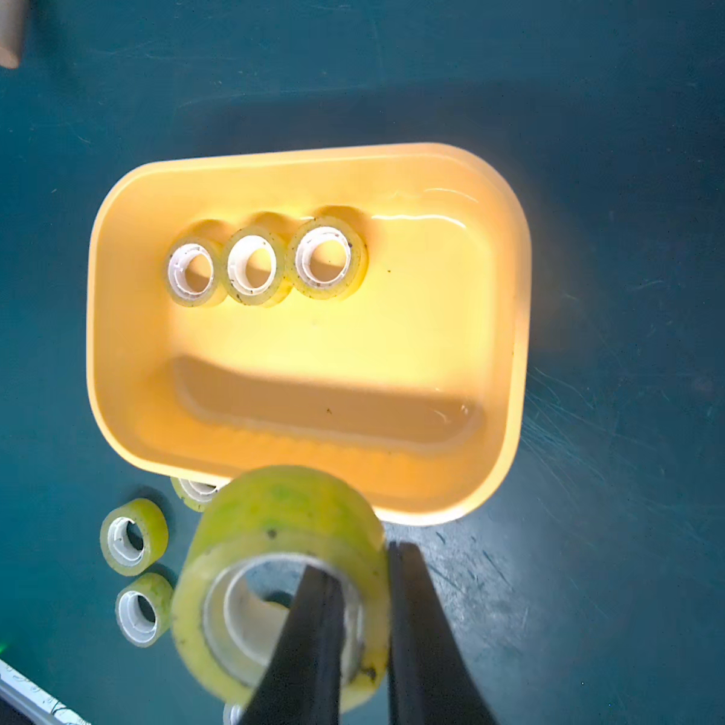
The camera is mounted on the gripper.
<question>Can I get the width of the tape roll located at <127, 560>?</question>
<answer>0.054 m</answer>
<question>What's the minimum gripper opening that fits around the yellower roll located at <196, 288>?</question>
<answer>0.034 m</answer>
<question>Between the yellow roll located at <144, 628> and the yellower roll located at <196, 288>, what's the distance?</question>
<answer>0.243 m</answer>
